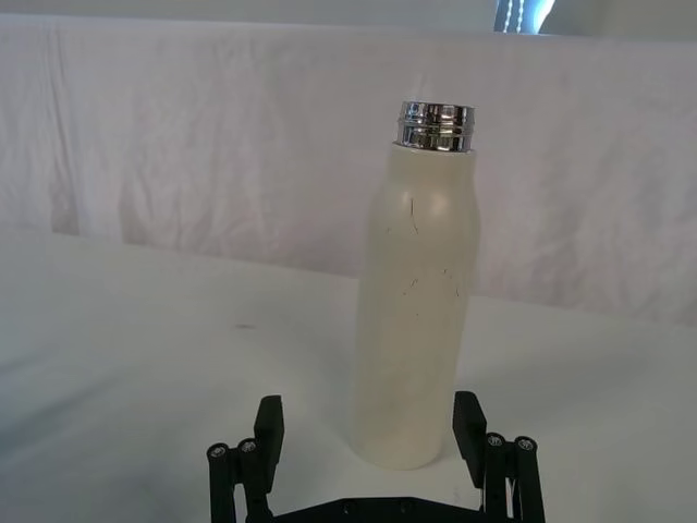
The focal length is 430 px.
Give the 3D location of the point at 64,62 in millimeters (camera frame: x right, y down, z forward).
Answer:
(-422, -302, 623)

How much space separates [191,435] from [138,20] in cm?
57.8

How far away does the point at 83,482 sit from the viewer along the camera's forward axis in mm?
260

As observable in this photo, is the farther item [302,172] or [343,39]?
[302,172]

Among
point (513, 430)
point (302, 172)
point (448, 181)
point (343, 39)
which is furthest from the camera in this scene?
point (302, 172)

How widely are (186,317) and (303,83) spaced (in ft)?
1.09

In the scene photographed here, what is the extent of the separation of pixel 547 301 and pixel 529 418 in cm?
30.3

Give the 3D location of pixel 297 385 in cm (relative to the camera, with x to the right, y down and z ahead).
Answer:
(-4.6, 9.9, 36.3)

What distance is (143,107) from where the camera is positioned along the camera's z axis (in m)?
0.62

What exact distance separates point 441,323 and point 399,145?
0.10m

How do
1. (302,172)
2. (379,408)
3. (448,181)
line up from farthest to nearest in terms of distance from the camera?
(302,172), (379,408), (448,181)

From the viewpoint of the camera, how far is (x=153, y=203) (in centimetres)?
67.4

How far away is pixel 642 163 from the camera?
0.52 metres

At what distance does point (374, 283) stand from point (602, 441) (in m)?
0.23

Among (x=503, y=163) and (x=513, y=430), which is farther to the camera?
(x=503, y=163)

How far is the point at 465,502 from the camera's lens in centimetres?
26.3

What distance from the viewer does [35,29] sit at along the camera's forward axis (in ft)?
2.02

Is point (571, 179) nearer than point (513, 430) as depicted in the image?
No

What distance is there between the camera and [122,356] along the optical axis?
38.5 centimetres

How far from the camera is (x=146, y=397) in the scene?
33.6 cm

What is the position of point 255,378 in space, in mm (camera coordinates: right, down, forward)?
(-83, 95, 369)

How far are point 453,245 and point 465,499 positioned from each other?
16.4 cm

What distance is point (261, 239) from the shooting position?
2.147 ft
